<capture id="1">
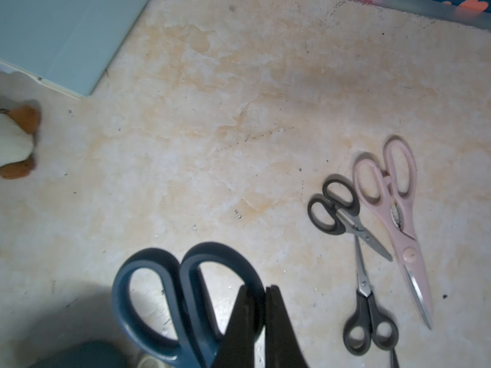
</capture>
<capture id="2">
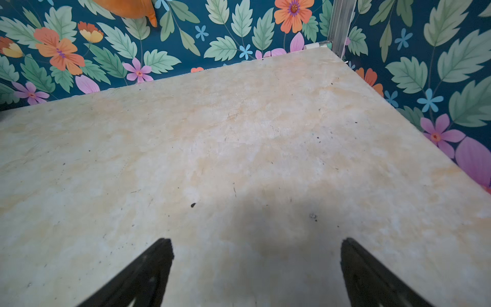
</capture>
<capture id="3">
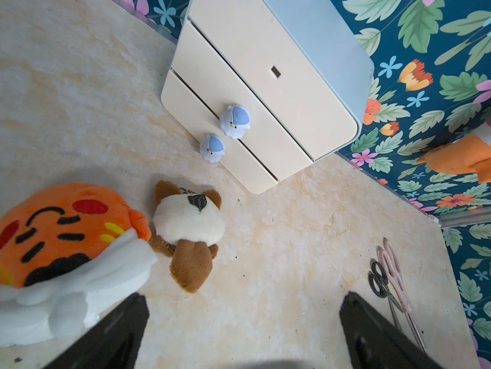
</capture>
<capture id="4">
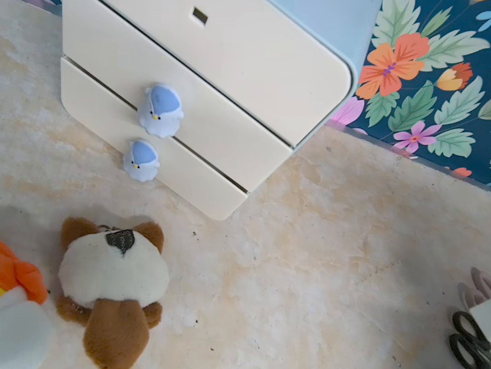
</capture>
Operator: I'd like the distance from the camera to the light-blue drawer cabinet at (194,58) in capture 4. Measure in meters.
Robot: 0.189 m
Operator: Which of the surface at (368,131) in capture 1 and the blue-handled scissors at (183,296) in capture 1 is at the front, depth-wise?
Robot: the blue-handled scissors at (183,296) in capture 1
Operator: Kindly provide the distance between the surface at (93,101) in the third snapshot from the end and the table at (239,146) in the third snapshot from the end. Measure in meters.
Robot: 0.361 m
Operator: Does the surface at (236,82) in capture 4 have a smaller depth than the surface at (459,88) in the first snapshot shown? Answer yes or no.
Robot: yes
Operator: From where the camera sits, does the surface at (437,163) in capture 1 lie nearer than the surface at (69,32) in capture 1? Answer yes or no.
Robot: no
